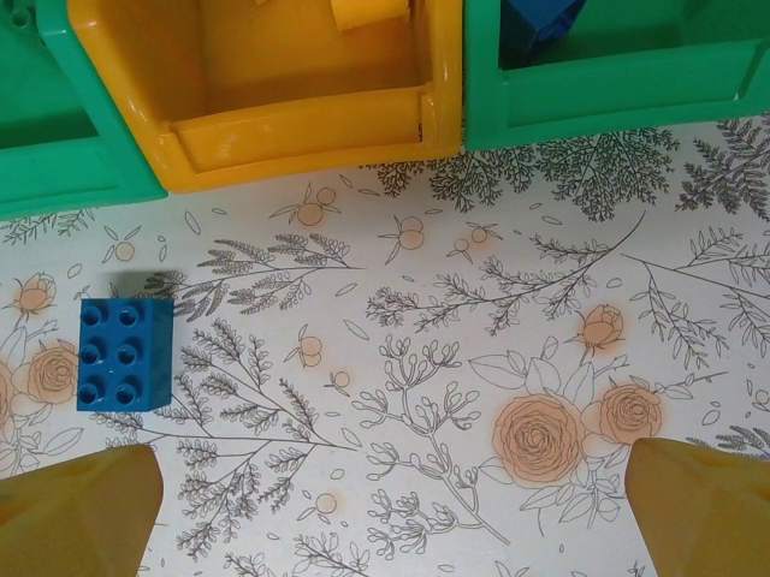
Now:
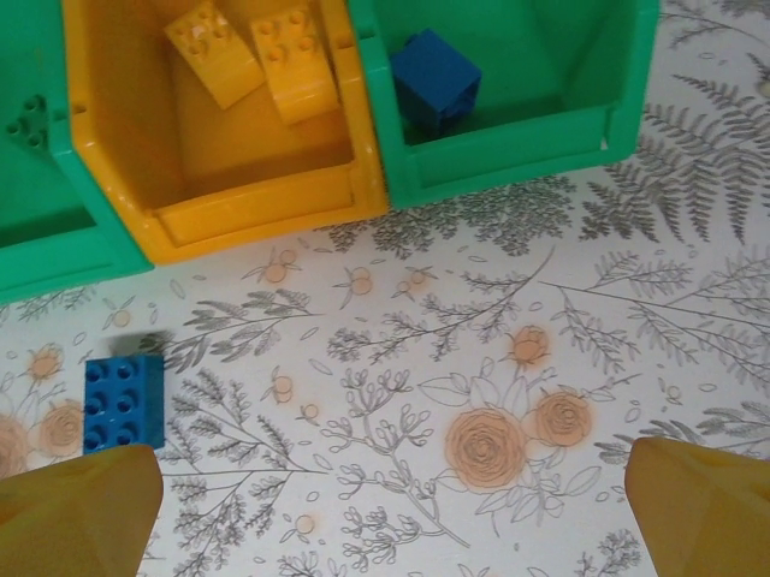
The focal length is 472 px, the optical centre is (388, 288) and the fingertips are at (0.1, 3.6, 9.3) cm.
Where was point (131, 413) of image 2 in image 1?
[134, 366]
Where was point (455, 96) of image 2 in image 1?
[557, 13]
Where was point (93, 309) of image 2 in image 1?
[91, 237]
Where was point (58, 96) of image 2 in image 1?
out of view
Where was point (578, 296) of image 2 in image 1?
[665, 275]
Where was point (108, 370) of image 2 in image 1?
[109, 313]
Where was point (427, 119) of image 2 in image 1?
[516, 40]
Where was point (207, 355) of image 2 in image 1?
[224, 303]
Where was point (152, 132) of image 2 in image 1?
[171, 24]
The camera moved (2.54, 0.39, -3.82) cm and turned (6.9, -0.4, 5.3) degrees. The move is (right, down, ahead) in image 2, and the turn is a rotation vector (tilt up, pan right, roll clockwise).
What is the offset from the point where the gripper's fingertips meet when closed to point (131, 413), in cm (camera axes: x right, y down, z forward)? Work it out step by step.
In image 1: (134, 366)
Lens distortion: small
Corrected for the turn = (134, 366) rotated by (-6.9, 0.4, -5.3) degrees = (142, 449)
Disparity in y = 449 − 413 = 36 px
Pixels from centre = 449 − 288 = 161 px
Depth = (focal length × move down − pixels from centre × move ahead) ÷ disparity = (472 × 0.39 − 161 × (-3.82)) ÷ 36 = (184.08 − (-615.02)) ÷ 36 = 799.1 ÷ 36 = 22.2 cm
Right of the camera ≈ -12.3 cm
Down from the camera ≈ 6.0 cm
Offset = (right, down, depth) − fingertips = (-12.3, 6.0, 22.2) − (0.1, 3.6, 9.3) = (-12.4, 2.4, 12.9) cm
Between the fingers? no
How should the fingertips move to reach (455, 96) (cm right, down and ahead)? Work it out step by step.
In image 1: (557, 13)
Lens distortion: small
Corrected for the turn = (557, 13) rotated by (-6.9, 0.4, -5.3) degrees = (528, 71)
Disparity in x = 528 − 455 = 73 px
Pixels from centre = 528 − 388 = 140 px
Depth = (focal length × move right − pixels from centre × move ahead) ÷ disparity = (472 × 2.54 − 140 × (-3.82)) ÷ 73 = (1198.88 − (-534.8)) ÷ 73 = 1733.68 ÷ 73 = 23.7 cm
Right of the camera = (x − centre x) × depth ÷ focal length = (455 − 388) × 23.7 ÷ 472 = 3.4 cm
Down from the camera = (y − centre y) × depth ÷ focal length = (96 − 288) × 23.7 ÷ 472 = -9.6 cm
Offset = (right, down, depth) − fingertips = (3.4, -9.6, 23.7) − (0.1, 3.6, 9.3) = (3.3, -13.2, 14.4) cm
Between the fingers? no
